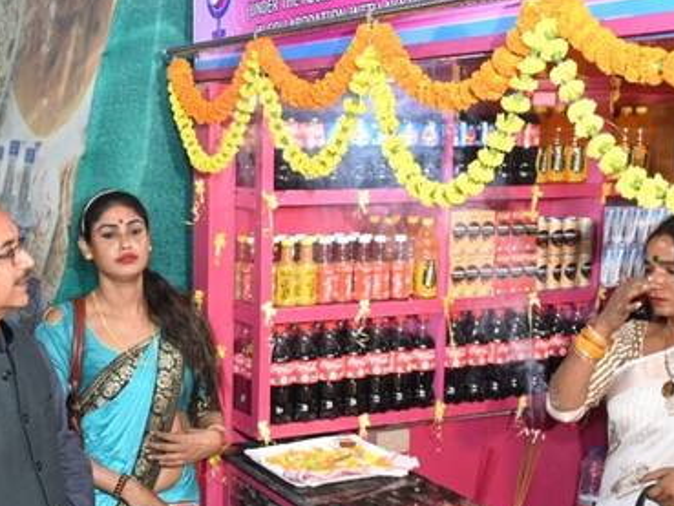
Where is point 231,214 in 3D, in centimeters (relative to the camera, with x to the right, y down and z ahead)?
(-41, -15, 372)

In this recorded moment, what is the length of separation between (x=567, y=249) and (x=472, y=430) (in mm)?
895

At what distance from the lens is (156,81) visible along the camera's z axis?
3.89 meters

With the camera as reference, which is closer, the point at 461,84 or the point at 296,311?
the point at 461,84

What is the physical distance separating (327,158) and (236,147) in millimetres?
513

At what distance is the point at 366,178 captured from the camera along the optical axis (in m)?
3.84

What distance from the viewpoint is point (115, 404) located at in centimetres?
310

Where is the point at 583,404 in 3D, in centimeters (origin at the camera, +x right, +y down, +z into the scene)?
(81, 51, 332)

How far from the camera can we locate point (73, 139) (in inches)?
170

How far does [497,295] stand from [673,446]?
46.3 inches

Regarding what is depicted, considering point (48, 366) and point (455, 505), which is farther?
point (455, 505)

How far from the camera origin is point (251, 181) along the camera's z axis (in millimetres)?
3655

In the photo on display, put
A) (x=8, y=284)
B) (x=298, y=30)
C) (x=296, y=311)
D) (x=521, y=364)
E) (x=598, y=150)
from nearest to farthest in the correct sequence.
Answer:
(x=598, y=150) → (x=8, y=284) → (x=298, y=30) → (x=296, y=311) → (x=521, y=364)

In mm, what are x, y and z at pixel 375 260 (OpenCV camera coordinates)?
(145, 30, 3823)

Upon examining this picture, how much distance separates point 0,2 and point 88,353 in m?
3.07

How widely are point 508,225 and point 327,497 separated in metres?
1.55

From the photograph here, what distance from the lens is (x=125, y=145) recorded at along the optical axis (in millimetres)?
3961

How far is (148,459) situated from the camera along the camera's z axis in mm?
3176

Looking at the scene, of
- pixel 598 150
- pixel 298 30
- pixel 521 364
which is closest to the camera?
pixel 598 150

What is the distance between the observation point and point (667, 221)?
129 inches

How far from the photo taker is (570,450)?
15.3 ft

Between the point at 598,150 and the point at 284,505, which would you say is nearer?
the point at 598,150

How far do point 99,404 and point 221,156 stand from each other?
990 millimetres
